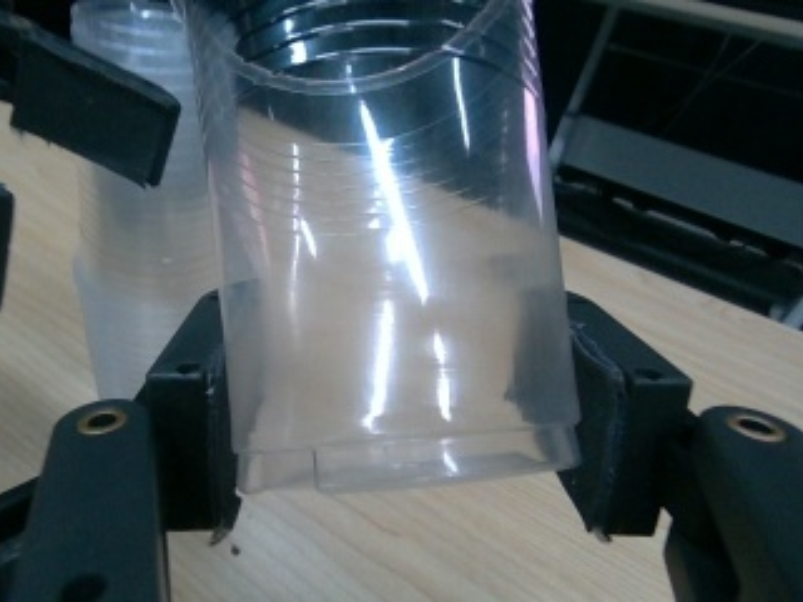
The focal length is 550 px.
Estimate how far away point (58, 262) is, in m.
0.361
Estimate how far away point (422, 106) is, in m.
0.071
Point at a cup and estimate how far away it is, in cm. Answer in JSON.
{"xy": [382, 252], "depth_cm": 7.1}
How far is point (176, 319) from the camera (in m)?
0.211
